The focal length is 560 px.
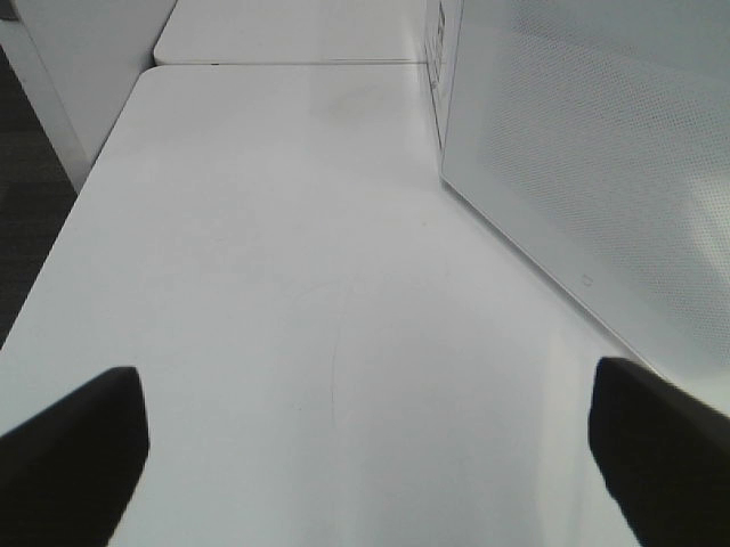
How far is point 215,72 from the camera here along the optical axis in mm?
678

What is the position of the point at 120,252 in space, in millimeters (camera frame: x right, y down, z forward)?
(-206, 3, 481)

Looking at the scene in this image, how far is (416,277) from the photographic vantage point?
0.46 meters

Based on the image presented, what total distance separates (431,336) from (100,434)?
33.2cm

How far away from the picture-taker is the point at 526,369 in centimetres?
39.8

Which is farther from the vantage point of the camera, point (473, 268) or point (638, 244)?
point (473, 268)

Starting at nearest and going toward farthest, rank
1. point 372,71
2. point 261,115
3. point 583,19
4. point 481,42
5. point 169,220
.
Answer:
point 583,19, point 481,42, point 169,220, point 261,115, point 372,71

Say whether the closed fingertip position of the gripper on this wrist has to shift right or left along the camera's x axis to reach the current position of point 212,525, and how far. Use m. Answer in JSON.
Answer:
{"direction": "left", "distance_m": 0.087}

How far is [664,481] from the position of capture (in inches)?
3.77

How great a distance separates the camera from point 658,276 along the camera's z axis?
355 millimetres

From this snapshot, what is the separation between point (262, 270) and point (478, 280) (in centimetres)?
17.6

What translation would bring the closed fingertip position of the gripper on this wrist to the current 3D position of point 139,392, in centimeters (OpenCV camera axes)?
(-4.7, -0.1, -0.1)

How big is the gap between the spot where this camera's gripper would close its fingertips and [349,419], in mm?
266

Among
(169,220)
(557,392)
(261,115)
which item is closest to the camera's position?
(557,392)

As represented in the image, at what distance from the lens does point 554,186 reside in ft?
1.33

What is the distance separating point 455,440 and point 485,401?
1.40 inches

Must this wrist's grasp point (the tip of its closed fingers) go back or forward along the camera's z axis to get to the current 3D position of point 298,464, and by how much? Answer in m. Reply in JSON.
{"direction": "forward", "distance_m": 0.234}

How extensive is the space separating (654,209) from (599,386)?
0.26 metres

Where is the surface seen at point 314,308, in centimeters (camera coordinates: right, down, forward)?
(-3.8, 4.6, 43.7)

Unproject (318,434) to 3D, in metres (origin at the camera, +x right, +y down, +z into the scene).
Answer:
(-0.029, 0.121, 0.367)

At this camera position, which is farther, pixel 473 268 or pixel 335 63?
pixel 335 63

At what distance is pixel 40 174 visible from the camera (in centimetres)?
170.6

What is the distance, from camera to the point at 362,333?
0.42 meters

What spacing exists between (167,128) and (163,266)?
7.86 inches

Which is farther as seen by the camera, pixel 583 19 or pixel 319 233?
pixel 319 233

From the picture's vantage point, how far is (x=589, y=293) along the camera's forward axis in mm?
423

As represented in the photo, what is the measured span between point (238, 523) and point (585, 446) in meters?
0.22
